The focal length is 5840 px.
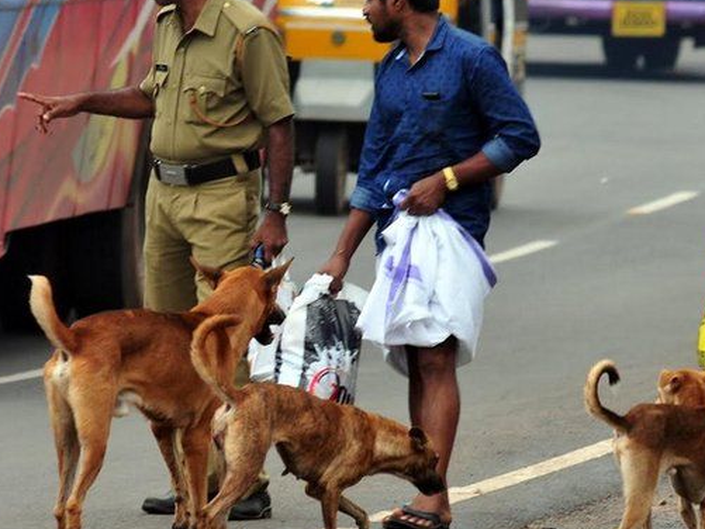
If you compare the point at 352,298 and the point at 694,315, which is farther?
the point at 694,315

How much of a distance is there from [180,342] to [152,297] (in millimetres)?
1882

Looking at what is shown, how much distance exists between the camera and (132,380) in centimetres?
1716

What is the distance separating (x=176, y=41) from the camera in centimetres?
1879

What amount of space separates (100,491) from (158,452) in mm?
1993

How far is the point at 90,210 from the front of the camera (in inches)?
1130

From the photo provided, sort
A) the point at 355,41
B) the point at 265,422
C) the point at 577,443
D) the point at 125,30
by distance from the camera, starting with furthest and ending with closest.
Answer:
1. the point at 355,41
2. the point at 125,30
3. the point at 577,443
4. the point at 265,422

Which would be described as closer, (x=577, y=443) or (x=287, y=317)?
(x=287, y=317)

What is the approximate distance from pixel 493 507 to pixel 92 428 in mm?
3069

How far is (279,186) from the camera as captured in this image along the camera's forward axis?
18.6m

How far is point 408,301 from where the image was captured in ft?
59.3

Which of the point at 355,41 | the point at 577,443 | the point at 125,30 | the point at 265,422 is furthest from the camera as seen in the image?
the point at 355,41

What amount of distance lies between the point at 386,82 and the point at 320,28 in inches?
911

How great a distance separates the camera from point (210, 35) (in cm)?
1862

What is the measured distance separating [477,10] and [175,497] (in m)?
26.1

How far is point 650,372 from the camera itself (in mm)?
26797

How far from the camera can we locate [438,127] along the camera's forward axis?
1801 centimetres

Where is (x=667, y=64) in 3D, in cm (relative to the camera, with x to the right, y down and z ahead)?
(386, -245, 7153)

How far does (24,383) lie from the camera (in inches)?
1014

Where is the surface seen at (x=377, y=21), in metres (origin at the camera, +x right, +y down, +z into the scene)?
(0.08, -0.75, 17.93)

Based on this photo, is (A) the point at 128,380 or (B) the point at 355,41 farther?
(B) the point at 355,41

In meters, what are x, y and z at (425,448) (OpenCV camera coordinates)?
(0.22, 0.55, 17.41)

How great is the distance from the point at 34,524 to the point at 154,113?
4.75 ft
